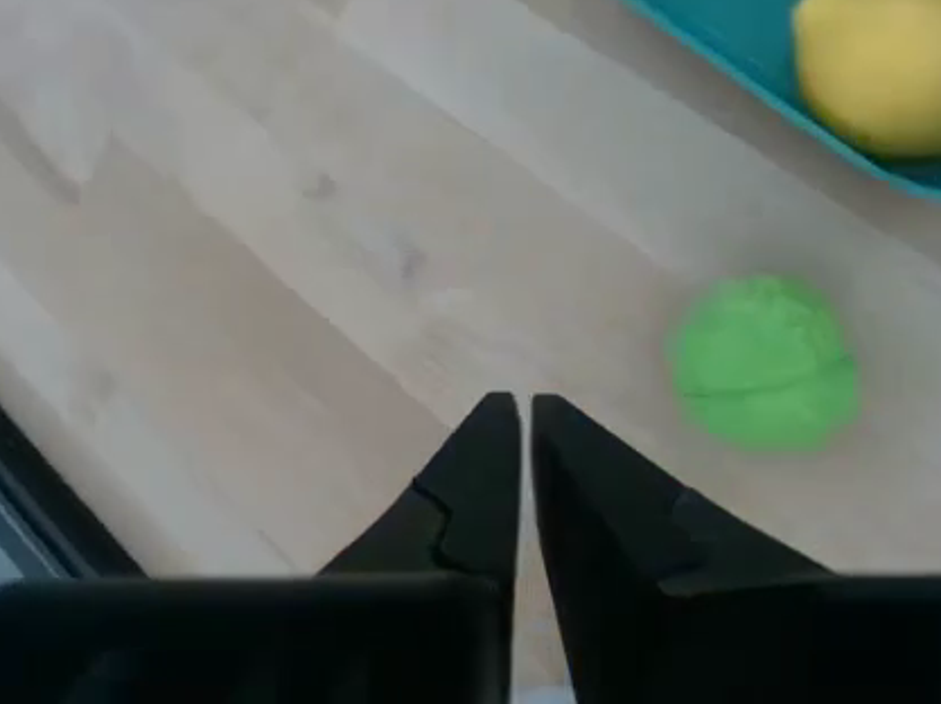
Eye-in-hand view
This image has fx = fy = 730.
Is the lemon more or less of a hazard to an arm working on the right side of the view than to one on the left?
more
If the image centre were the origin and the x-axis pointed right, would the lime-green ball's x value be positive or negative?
positive
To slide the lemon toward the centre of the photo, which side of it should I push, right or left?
right
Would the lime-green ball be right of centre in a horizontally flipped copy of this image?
no
